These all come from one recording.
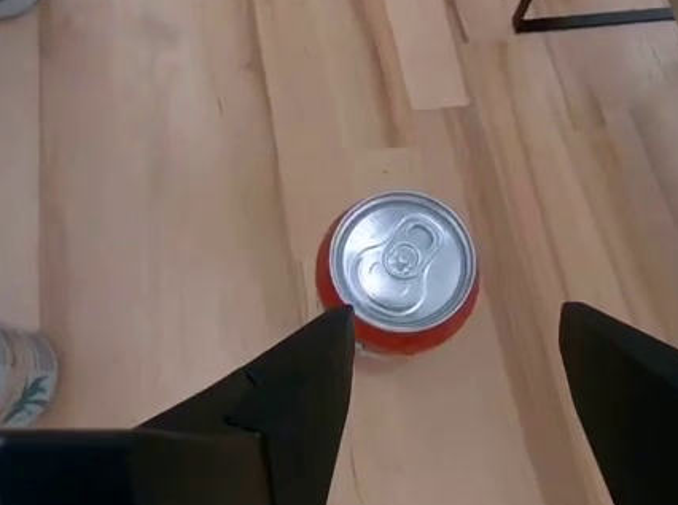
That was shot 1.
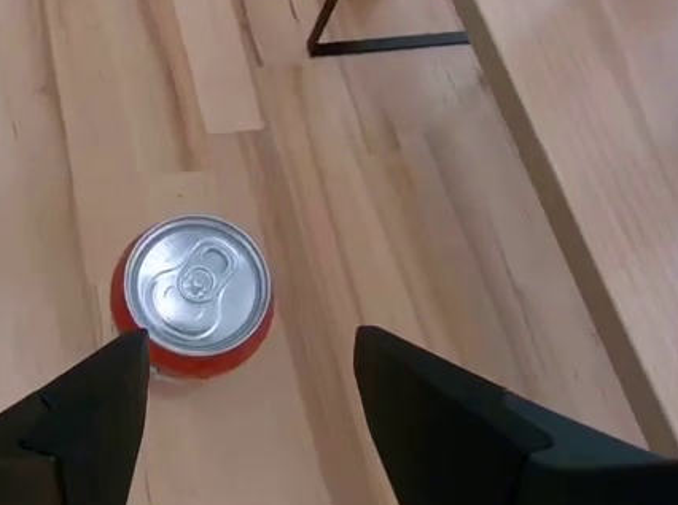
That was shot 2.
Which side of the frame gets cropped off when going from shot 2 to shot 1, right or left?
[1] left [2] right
2
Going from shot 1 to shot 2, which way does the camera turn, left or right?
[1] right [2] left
1
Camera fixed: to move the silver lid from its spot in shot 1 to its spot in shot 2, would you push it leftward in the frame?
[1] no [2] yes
2
